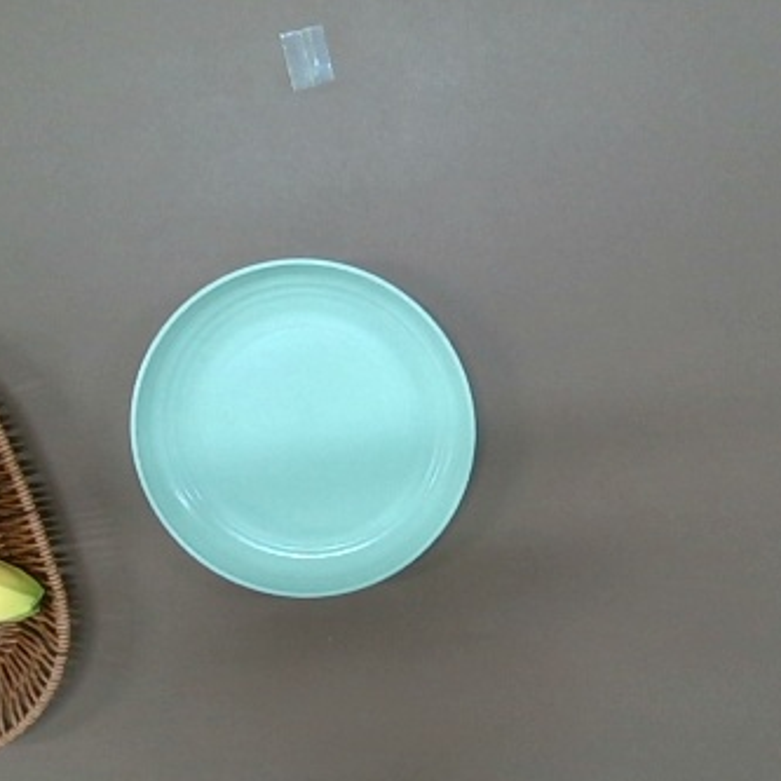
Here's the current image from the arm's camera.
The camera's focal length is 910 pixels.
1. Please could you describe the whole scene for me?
An empty turquoise plate sits on a plain grey-brown surface, seen from above. At the left edge, part of a brown woven basket is visible with a yellow-green item inside it. A small, shiny, transparent piece of plastic or tape lies near the top, and the right side of the surface is empty.
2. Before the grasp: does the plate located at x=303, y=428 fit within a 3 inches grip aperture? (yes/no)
no
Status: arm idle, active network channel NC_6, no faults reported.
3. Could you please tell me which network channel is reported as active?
NC_6
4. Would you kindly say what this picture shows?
It shows a turquoise plate on a grey-brown surface, with part of a woven basket at the left edge and a small clear piece of plastic or tape near the top.
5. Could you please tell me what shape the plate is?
The plate is round.
